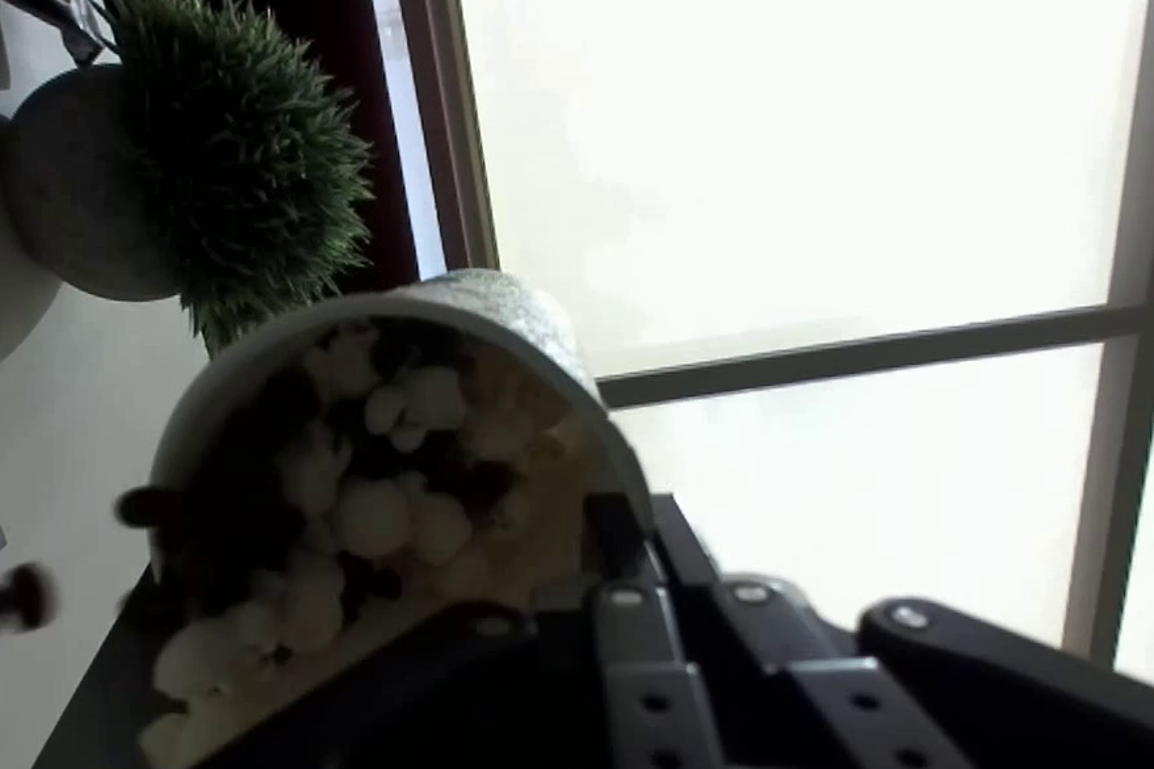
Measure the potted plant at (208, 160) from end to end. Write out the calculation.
Real span ≈ 12.2 cm
Endpoints: (104, 296), (300, 42)
Span in pixels = √((300 - 104)² + (296 - 42)²) = 321 px
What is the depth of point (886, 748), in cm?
9.1
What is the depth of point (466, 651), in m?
0.114
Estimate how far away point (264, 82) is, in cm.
34.1
